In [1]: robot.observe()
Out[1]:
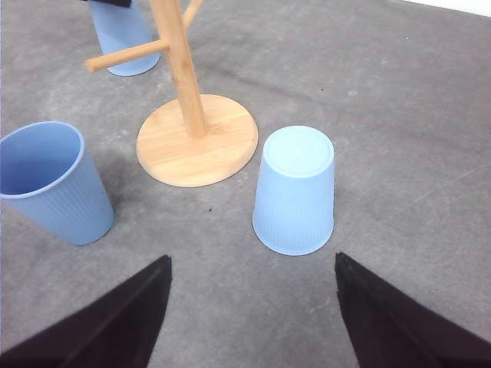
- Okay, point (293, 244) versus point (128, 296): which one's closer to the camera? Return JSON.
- {"result": "point (128, 296)"}
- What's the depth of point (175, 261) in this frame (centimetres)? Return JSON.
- {"result_cm": 34.3}
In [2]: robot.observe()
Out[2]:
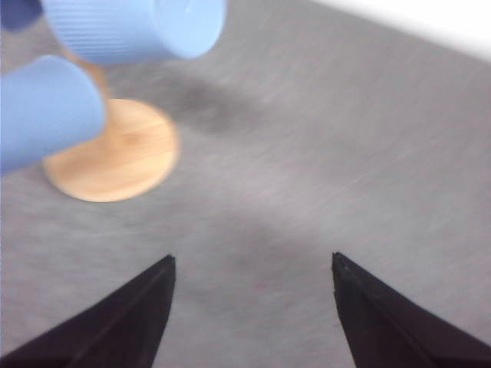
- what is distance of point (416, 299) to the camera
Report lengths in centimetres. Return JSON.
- {"result_cm": 38.3}
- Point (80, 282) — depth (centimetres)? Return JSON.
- {"result_cm": 35.0}
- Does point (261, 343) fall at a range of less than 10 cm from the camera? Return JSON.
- {"result": false}
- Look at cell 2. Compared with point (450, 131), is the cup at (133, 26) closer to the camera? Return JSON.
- {"result": true}
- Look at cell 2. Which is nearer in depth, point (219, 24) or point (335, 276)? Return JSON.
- {"result": "point (335, 276)"}
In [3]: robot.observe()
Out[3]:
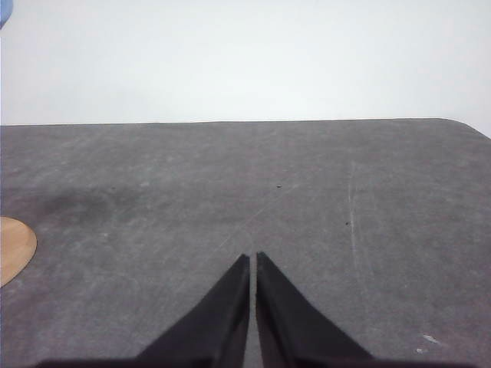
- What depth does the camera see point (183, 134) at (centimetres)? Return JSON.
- {"result_cm": 66.6}
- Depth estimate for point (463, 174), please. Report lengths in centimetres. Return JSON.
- {"result_cm": 48.9}
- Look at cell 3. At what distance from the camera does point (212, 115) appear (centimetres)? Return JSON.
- {"result_cm": 72.4}
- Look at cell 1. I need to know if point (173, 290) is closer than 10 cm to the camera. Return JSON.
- {"result": false}
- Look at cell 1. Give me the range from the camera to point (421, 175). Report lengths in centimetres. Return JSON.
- {"result_cm": 38.9}
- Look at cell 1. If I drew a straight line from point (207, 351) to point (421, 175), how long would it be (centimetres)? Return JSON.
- {"result_cm": 28.7}
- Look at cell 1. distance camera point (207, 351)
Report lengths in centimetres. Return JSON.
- {"result_cm": 29.3}
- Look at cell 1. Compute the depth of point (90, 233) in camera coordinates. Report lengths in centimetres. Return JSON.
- {"result_cm": 34.7}
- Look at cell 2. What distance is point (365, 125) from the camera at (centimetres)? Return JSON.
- {"result_cm": 51.0}
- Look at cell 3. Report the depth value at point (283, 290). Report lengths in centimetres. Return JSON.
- {"result_cm": 9.6}
